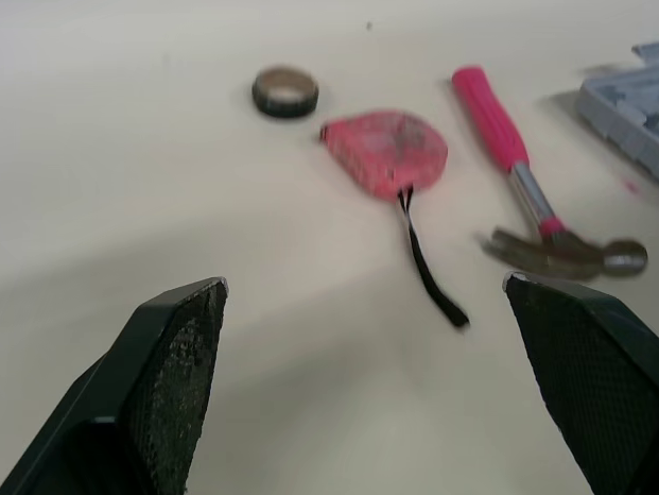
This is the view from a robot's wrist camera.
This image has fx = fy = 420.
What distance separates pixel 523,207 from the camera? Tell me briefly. 215 millimetres.
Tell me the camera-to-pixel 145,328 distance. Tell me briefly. Maybe 68 millimetres.
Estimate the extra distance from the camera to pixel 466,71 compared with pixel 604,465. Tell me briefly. Around 199 millimetres deeper.
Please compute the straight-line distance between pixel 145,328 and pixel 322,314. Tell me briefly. 94 millimetres or so.
